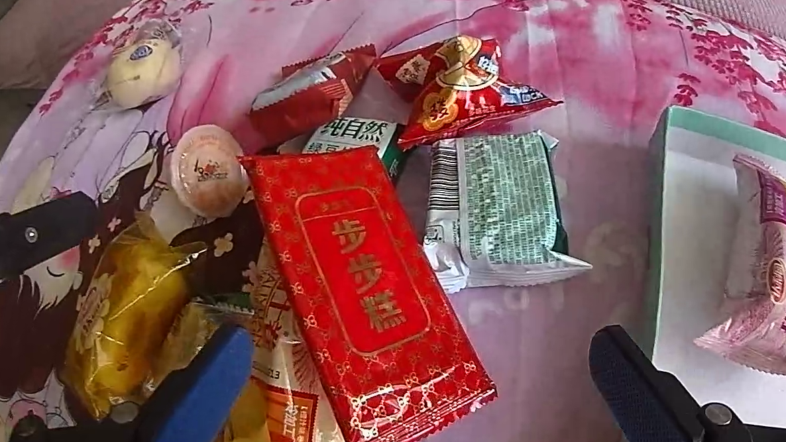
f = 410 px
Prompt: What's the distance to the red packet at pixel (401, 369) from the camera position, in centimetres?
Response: Roughly 12.1 cm from the viewpoint.

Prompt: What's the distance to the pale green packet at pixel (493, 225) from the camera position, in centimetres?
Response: Roughly 14.8 cm from the viewpoint.

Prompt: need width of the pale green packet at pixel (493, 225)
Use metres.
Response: About 0.051 m across.

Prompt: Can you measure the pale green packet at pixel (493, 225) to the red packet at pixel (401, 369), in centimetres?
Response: I'd say 6.1 cm.

